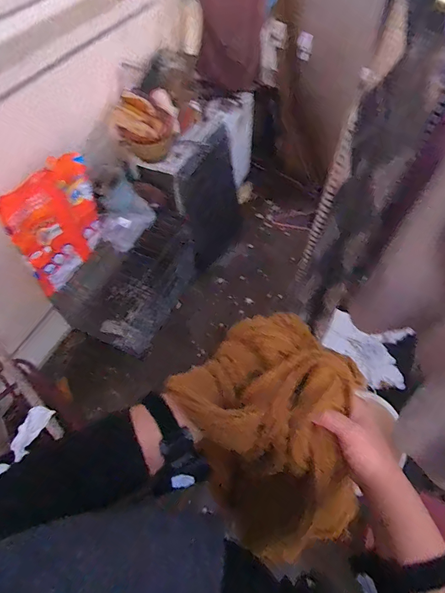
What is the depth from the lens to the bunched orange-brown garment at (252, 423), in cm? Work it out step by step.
Opposite edges: (234, 324), (341, 537)
Physical size across the line of sight ≈ 28.0 cm
Size in pixels = √((341 − 234)² + (537 − 324)²) = 238 px
Focal length ≈ 370 px
Depth = focal length × physical size / size in pixels = 370 × 28.0 / 238 = 43.5 cm
